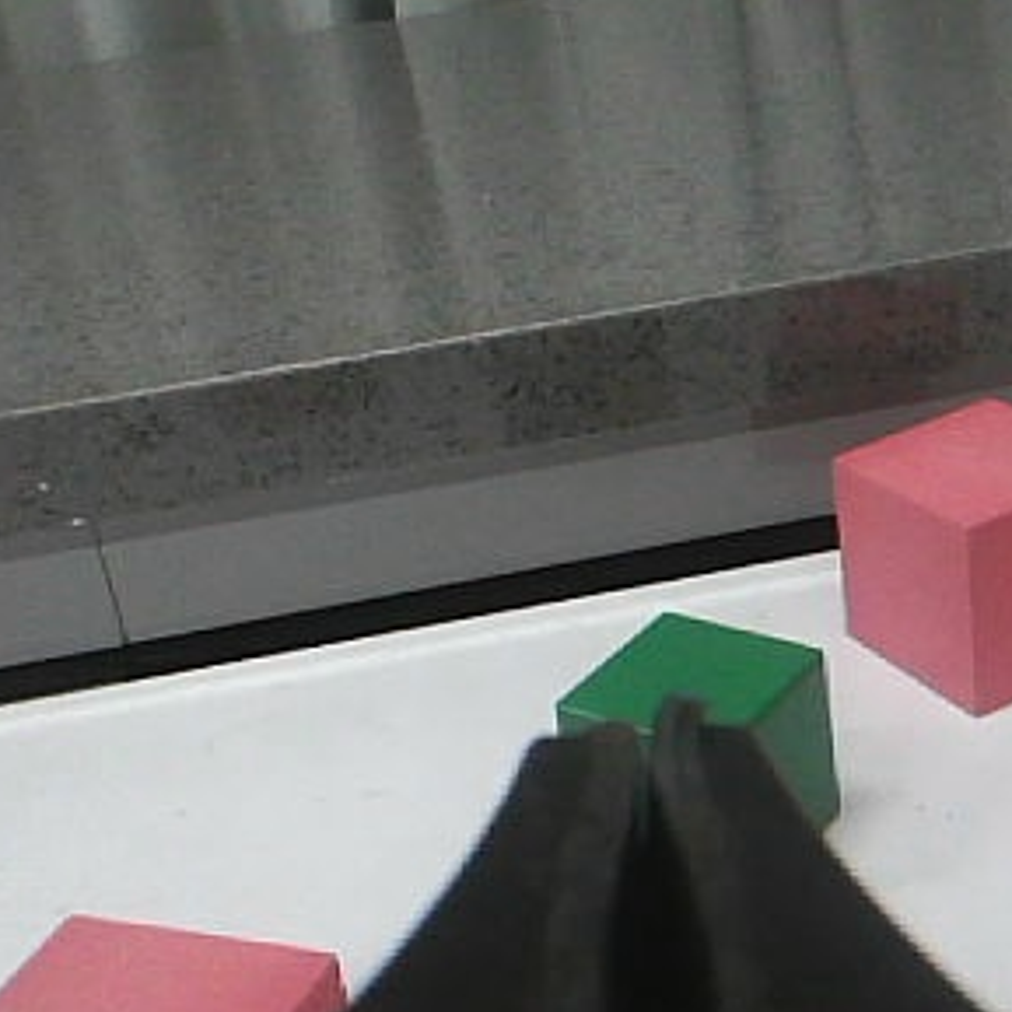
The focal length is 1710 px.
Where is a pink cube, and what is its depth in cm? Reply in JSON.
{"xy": [989, 523], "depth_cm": 45.0}
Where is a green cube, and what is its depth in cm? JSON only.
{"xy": [754, 681], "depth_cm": 41.1}
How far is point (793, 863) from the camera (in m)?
0.097
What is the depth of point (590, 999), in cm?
8.3
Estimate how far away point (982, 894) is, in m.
0.408
